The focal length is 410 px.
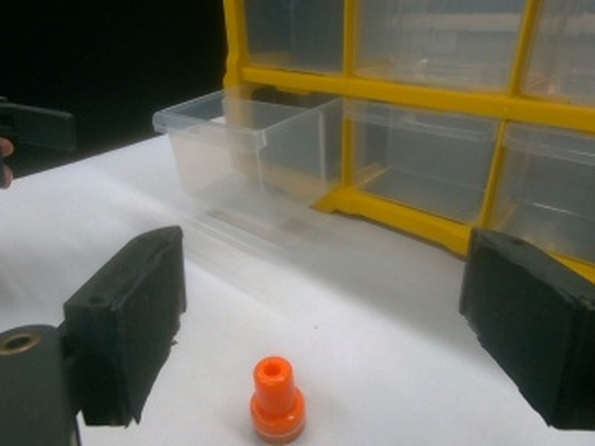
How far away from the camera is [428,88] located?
11.10 inches

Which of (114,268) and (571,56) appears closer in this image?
(114,268)

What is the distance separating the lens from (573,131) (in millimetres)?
230

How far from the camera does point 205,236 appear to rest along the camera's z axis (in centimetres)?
35.1

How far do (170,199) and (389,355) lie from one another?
0.925ft

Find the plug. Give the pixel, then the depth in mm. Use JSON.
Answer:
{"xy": [277, 398], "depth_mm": 177}

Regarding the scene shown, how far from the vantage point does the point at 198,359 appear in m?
0.233

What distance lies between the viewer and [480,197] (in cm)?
29.2

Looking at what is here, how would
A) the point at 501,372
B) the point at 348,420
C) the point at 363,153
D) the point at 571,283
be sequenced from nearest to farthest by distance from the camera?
the point at 571,283
the point at 348,420
the point at 501,372
the point at 363,153

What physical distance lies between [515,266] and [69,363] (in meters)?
0.082

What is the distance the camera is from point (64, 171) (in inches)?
19.66

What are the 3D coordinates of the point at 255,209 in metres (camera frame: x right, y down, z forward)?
(-0.033, -0.011, 0.314)

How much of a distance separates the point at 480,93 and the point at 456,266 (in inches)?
4.83

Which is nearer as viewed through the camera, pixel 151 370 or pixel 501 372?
pixel 151 370

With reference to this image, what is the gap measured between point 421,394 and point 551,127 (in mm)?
168

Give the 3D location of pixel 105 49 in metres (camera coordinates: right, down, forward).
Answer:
(-0.250, -0.226, 0.515)

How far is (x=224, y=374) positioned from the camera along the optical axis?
224mm

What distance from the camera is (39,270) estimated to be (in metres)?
0.318
